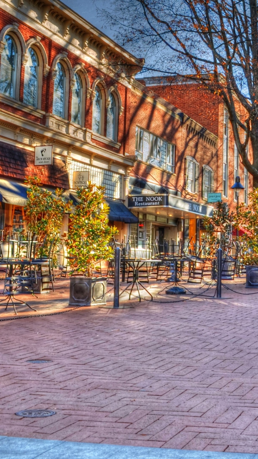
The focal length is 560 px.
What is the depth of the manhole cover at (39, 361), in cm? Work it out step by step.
Edge pixels: (26, 361), (52, 361)
True size: about 27.3 cm
Size in pixels = 52 - 26 = 26 px
Depth = focal length * true size / size in pixels = 560 * 27.3 / 26 = 588.0 cm
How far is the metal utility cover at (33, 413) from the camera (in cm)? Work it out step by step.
Edge pixels: (15, 414), (55, 413)
True size: about 29.8 cm
Size in pixels = sqrt((55 - 15)^2 + (414 - 413)^2) = 40 px
Depth = focal length * true size / size in pixels = 560 * 29.8 / 40 = 417.2 cm
